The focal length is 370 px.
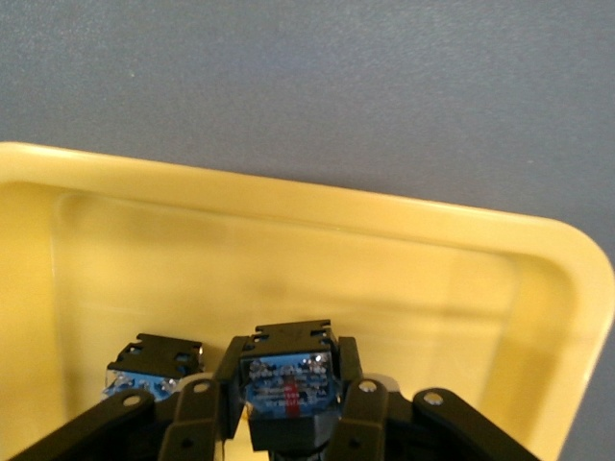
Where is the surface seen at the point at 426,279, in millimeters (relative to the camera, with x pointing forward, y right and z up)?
(174, 54, -23)

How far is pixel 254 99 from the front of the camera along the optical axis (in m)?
0.158

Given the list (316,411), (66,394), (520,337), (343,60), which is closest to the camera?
(316,411)

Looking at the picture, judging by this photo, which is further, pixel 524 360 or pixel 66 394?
pixel 66 394

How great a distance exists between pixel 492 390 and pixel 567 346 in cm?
5.0

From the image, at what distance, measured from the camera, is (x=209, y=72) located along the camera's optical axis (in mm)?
156

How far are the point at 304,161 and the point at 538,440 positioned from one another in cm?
16.2

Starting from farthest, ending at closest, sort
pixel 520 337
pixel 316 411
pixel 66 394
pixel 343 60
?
pixel 66 394, pixel 520 337, pixel 343 60, pixel 316 411

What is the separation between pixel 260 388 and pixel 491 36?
6.39 inches

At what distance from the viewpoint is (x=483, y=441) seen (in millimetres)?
91

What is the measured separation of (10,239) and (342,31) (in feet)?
0.537

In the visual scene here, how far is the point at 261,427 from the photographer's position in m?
0.132

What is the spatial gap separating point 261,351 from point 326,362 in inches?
0.93

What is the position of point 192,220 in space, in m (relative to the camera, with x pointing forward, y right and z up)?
(0.171, -0.054, 0.005)

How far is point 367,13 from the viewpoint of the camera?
148mm

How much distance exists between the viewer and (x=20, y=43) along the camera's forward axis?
0.516 feet

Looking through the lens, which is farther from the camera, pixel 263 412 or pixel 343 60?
pixel 343 60

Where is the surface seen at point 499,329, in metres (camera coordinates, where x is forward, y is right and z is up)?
(0.180, 0.092, -0.048)

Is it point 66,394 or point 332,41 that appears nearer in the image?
point 332,41

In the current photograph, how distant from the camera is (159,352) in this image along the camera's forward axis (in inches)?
6.80

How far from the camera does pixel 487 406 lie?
0.189 metres

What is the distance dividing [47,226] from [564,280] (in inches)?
8.77

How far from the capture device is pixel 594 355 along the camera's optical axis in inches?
5.88
